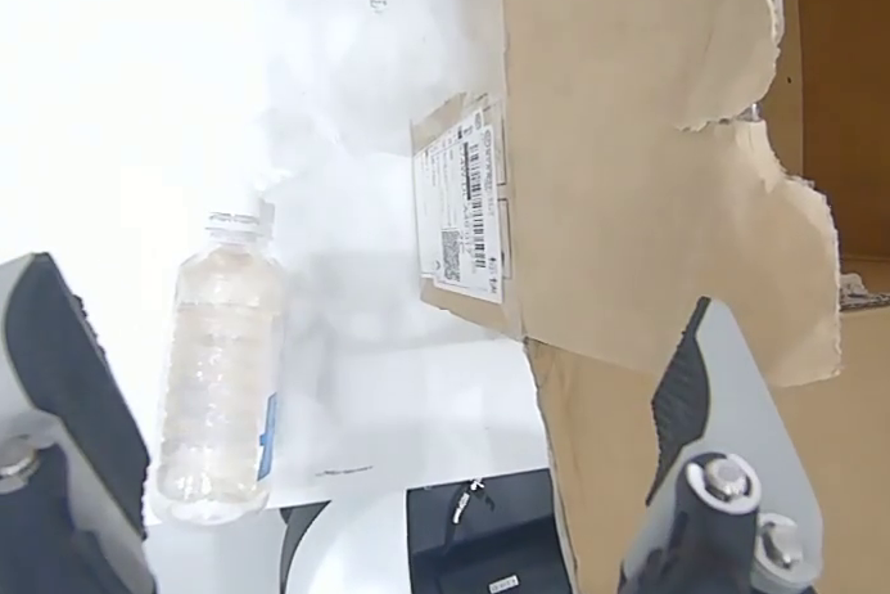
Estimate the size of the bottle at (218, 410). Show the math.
Real size ≈ 16.8 cm
Opposite edges: (207, 524), (238, 212)
Apparent size = √((238 - 207)² + (524 - 212)²) = 314 px
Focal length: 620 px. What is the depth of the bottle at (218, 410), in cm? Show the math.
Depth = focal length × real size / apparent size = 620 × 16.8 / 314 = 33.2 cm
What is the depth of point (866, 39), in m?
0.39
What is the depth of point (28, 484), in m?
0.08
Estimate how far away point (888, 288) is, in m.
0.29
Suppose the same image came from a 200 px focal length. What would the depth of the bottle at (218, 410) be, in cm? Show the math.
Depth = focal length × real size / apparent size = 200 × 16.8 / 314 = 10.7 cm
